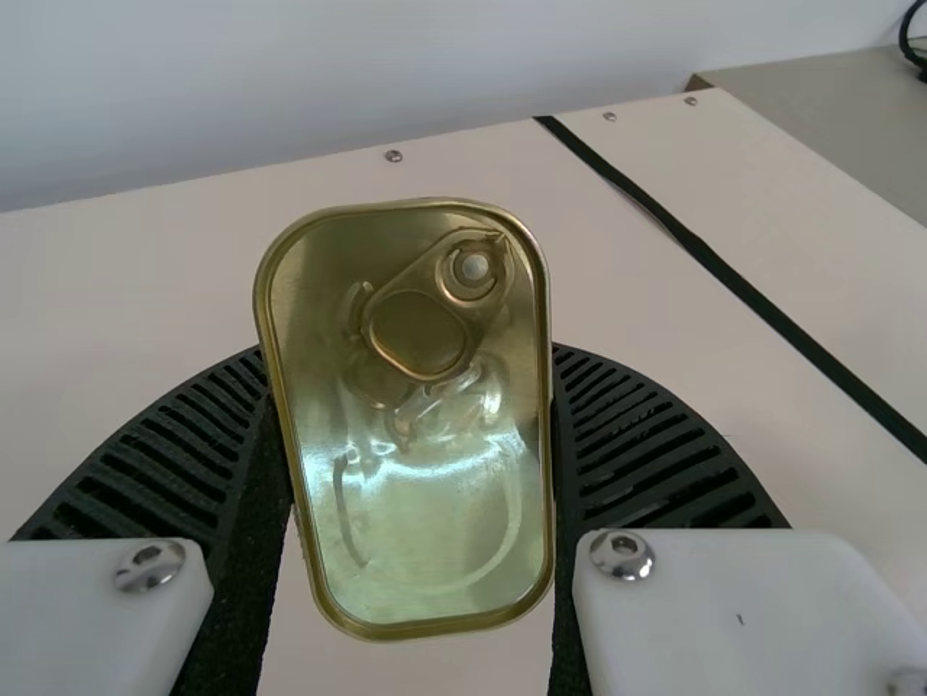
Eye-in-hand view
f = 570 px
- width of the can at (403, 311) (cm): 5.1
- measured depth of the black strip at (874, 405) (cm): 39.0
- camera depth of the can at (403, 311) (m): 0.106
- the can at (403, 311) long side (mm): 85
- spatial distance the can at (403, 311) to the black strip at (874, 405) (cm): 41.4
